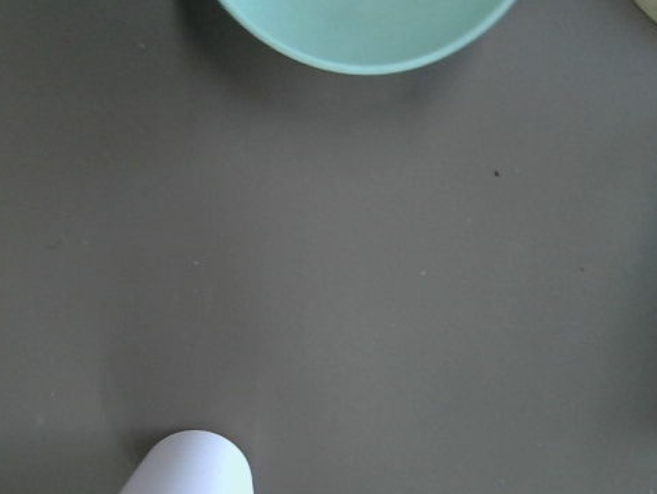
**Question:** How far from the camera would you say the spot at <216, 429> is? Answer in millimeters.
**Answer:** Close to 329 millimeters.

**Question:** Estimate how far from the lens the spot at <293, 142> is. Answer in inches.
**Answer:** 12 inches or so.

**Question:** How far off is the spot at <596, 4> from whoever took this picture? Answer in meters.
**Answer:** Around 0.29 meters.

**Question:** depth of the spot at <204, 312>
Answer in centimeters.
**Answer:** The camera is 31 centimeters from the spot at <204, 312>.

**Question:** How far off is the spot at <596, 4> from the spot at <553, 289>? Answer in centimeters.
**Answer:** About 13 centimeters apart.

